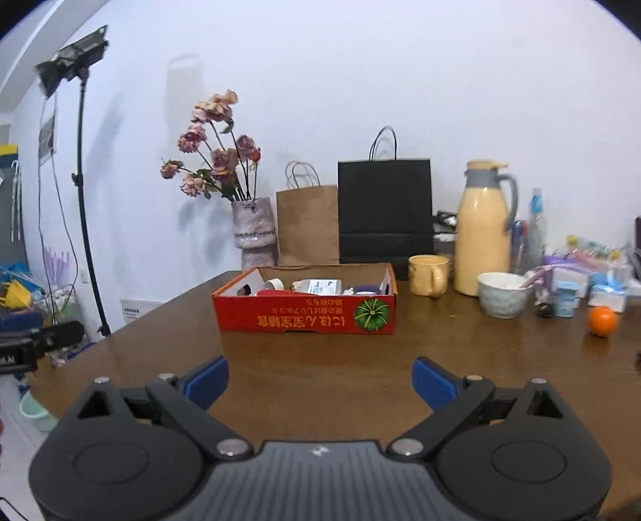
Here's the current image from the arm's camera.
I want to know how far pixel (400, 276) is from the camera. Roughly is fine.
0.79 m
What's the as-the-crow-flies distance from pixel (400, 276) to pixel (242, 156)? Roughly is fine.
0.54 m
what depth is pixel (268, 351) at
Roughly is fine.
0.47 m
